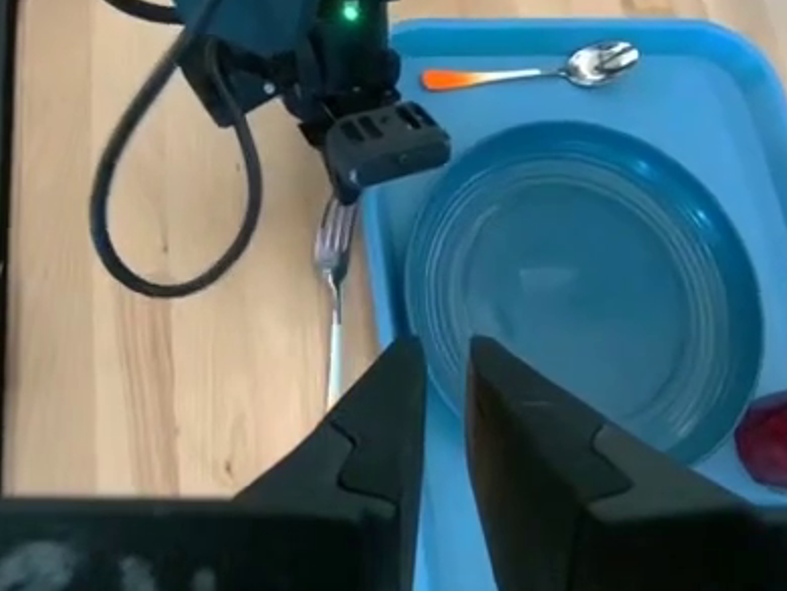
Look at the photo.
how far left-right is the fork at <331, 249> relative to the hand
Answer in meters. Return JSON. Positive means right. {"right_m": -0.040}
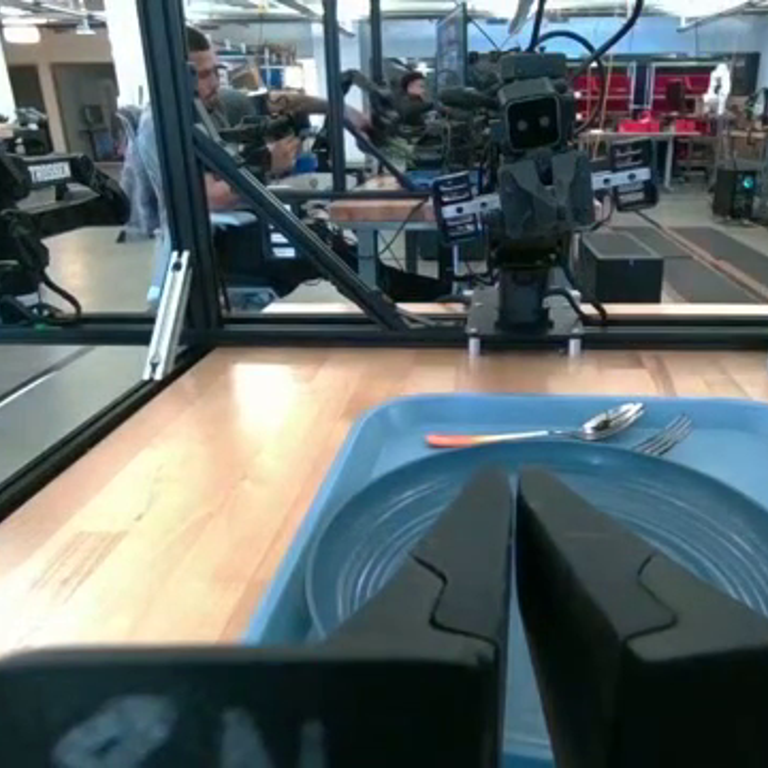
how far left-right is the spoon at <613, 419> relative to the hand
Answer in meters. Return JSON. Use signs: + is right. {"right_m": 0.112}
